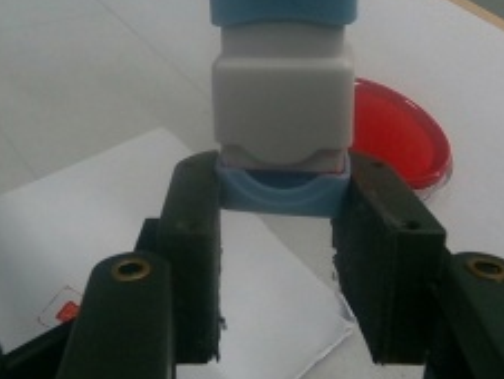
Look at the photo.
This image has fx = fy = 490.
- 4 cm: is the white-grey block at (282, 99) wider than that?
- No
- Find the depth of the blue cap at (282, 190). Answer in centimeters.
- 8.8 cm
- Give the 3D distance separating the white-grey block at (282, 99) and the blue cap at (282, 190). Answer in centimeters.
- 1.8 cm
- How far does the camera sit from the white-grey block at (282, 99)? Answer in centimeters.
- 8.0 cm
